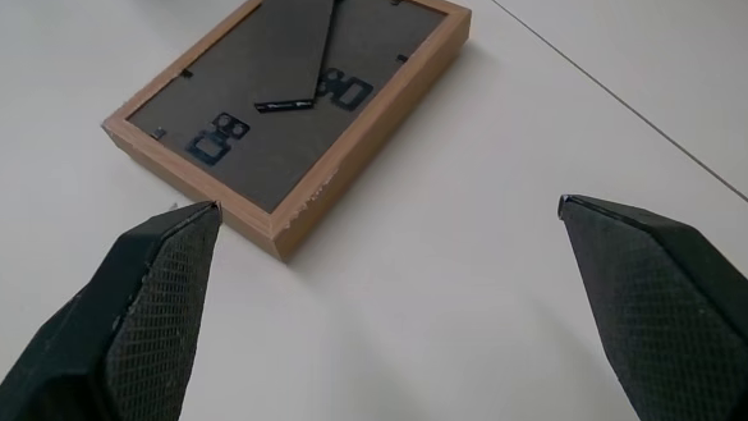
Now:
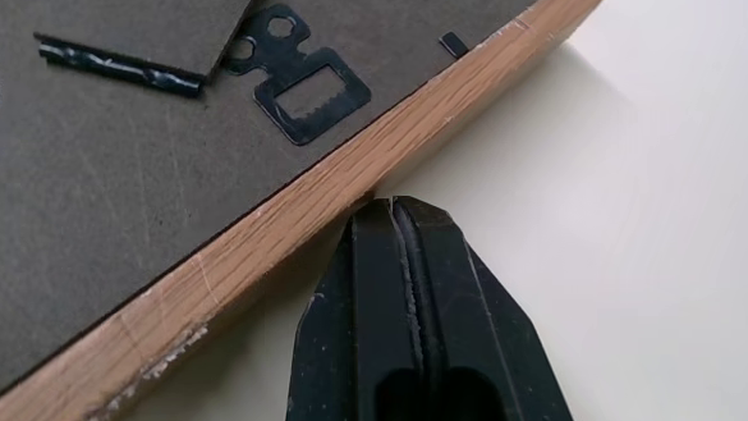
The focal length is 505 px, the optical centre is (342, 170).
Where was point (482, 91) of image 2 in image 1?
moved
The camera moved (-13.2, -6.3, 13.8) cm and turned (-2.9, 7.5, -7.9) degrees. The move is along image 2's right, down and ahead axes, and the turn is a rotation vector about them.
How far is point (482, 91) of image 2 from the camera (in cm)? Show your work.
In image 1: it moved, so can't triangulate
Depth ≈ 10.3 cm
